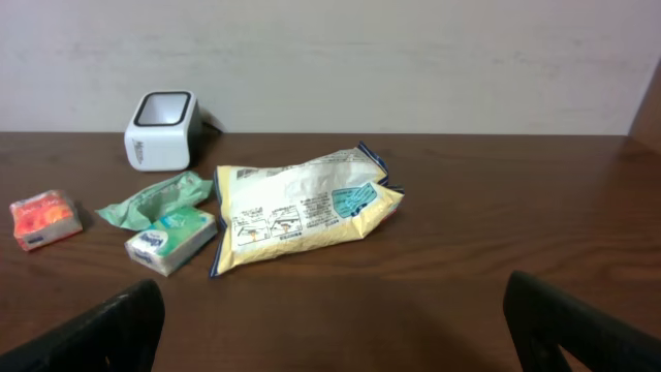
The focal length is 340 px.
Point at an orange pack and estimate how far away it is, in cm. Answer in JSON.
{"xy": [46, 221], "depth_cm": 34.3}
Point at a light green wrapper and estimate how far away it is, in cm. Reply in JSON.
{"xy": [178, 192], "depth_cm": 39.2}
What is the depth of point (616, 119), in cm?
57.8
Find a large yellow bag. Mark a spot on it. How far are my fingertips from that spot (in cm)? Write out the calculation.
Where the fingertips would meet: pixel (326, 307), depth ≈ 9.5 cm
Large yellow bag: pixel (308, 206), depth ≈ 33.2 cm
Ahead = object depth − fingertip depth = 33.2 − 9.5 = 23.7 cm
Right of the fingertips ≈ -1.9 cm
Down from the fingertips ≈ -1.4 cm
Distance = √(ahead² + right² + down²) = √(23.7² + (-1.9)² + (-1.4)²) = 23.8 cm
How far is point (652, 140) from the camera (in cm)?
54.8
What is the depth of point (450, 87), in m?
0.557
